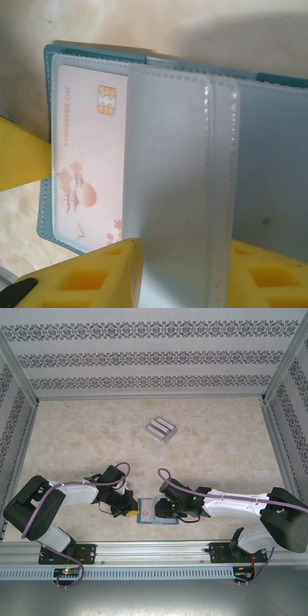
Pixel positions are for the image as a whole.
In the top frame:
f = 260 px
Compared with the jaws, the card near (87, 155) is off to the left.
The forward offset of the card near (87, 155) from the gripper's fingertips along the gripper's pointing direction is 4cm.
